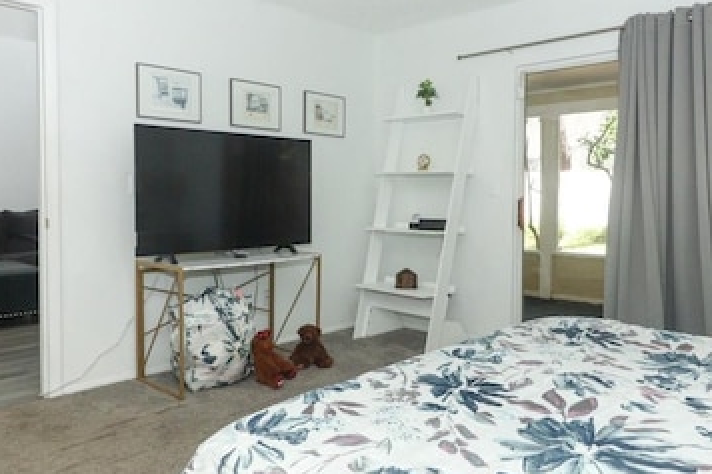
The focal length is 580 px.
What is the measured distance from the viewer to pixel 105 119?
3.30 metres

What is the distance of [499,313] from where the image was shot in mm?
4072

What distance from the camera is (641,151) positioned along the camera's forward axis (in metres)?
3.24

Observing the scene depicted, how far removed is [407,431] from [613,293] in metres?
2.47

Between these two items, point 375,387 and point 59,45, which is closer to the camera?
point 375,387

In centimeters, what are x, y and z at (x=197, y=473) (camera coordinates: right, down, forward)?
(-36, 53, 134)

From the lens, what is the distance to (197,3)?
143 inches

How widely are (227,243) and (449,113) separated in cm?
184

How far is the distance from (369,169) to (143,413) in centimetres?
259

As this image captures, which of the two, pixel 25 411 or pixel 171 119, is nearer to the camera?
pixel 25 411

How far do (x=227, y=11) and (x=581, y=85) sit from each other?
3.24 m

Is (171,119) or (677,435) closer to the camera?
(677,435)

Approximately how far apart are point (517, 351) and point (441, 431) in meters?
0.72

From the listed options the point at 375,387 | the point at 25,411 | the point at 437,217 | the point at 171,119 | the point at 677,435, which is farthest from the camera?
the point at 437,217

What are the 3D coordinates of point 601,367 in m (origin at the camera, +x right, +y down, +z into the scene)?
(0.75, 0.39, 1.77)

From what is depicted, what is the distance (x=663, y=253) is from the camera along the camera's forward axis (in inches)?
125

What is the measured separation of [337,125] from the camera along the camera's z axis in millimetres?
4490

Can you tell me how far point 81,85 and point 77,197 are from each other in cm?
61

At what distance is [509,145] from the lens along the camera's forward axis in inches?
157

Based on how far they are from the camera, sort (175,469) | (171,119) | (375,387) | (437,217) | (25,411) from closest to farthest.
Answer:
(375,387)
(175,469)
(25,411)
(171,119)
(437,217)

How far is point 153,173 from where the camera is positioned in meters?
3.23

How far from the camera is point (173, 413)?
2.97 m

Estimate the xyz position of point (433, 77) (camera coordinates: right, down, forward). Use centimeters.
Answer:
(59, -123, 440)
